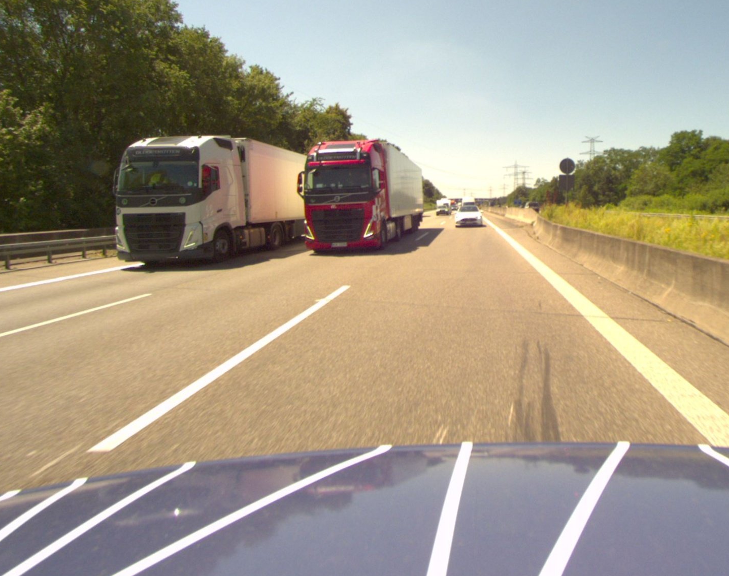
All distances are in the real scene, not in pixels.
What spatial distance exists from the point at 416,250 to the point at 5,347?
11.3m

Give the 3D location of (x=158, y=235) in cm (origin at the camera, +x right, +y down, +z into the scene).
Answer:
(-551, -157, 1439)

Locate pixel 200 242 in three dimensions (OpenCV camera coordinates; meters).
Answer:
(-4.37, -1.38, 14.25)

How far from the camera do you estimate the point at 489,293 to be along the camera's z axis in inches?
323

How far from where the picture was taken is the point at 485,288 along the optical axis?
8.86 metres

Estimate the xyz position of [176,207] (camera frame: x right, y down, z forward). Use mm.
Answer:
(-4988, -2317, 14077)

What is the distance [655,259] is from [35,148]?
25.4 meters

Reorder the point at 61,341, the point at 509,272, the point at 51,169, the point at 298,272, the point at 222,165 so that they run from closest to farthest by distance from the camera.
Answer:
the point at 61,341
the point at 509,272
the point at 298,272
the point at 222,165
the point at 51,169

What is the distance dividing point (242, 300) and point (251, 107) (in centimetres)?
3198

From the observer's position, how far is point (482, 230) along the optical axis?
26904mm

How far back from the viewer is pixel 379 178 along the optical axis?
15.4 meters

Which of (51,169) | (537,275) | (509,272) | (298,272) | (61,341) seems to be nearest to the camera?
(61,341)

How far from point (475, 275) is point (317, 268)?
481 cm

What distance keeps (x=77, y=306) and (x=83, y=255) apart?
977cm

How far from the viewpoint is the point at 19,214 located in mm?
20891

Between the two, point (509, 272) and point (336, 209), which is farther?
point (336, 209)

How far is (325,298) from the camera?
8973 millimetres

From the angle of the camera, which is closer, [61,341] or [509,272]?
[61,341]

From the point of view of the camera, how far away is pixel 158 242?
47.3 feet

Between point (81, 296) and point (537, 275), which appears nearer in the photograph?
point (537, 275)

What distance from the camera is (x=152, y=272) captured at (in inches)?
582

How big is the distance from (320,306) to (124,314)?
3218 mm

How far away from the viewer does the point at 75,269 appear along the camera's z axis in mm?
16640
